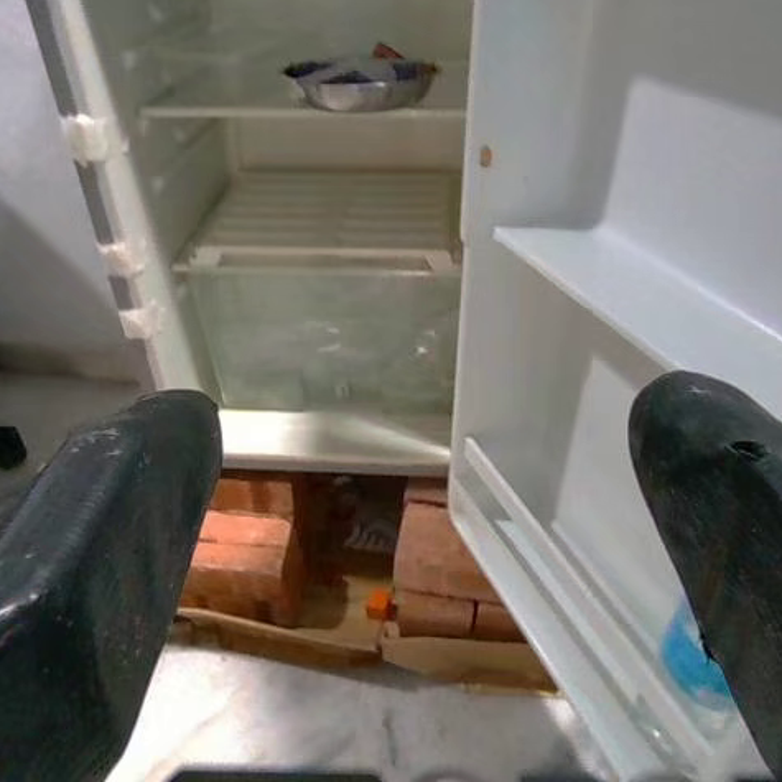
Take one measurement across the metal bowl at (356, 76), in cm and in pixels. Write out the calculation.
Actual size ≈ 15.6 cm
Endpoints: (283, 76), (437, 76)
Size in pixels = 437 − 283 = 154 px
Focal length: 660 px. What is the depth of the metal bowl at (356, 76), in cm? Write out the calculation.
Depth = focal length × actual size / size in pixels = 660 × 15.6 / 154 = 66.9 cm
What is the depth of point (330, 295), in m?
0.839
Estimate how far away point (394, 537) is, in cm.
107.5
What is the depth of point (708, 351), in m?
0.387
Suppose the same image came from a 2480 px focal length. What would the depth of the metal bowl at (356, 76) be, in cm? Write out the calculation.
Depth = focal length × actual size / size in pixels = 2480 × 15.6 / 154 = 251.2 cm
